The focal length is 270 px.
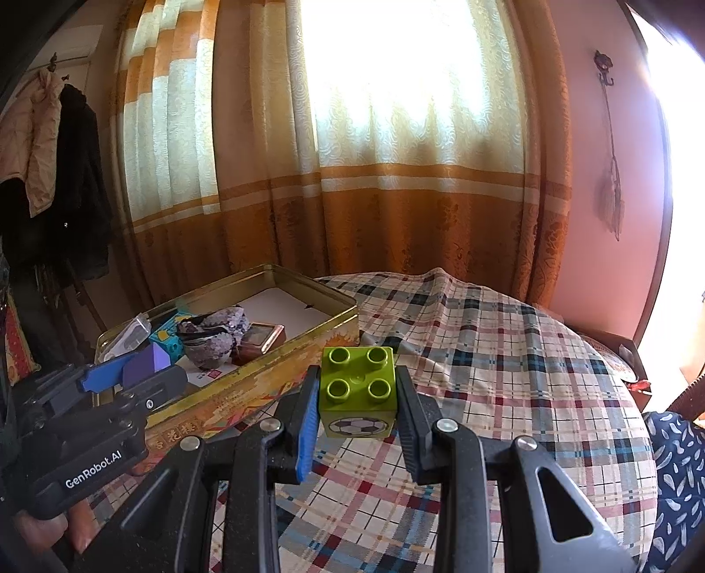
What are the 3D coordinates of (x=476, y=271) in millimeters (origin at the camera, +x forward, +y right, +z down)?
(656, 317, -84)

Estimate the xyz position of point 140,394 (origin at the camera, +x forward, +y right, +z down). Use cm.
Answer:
(10.5, -11.5, 4.9)

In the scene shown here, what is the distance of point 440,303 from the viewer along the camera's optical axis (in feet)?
1.134

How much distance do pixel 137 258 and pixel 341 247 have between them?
1.274 meters

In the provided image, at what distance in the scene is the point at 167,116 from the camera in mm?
686

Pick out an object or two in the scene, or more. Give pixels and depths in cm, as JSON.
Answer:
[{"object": "plaid tablecloth", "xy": [485, 353], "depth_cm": 26.2}, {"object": "green studded brick", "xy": [358, 390], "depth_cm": 10.0}, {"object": "gold tin box", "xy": [273, 375], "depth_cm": 22.1}]

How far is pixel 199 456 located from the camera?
0.059m

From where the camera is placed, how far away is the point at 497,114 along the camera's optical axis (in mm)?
456

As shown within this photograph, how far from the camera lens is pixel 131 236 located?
108.0 centimetres

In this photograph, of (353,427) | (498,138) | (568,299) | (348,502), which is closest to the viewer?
(353,427)

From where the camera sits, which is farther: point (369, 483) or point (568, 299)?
point (568, 299)

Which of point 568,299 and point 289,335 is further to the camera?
point 568,299

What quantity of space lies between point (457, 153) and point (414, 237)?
242 mm

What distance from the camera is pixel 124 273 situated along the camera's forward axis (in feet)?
4.052

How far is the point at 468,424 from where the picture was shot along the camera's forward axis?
7.49 inches

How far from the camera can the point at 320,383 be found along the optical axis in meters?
0.105

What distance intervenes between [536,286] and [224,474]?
667 mm

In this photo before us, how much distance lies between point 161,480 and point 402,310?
0.336 m
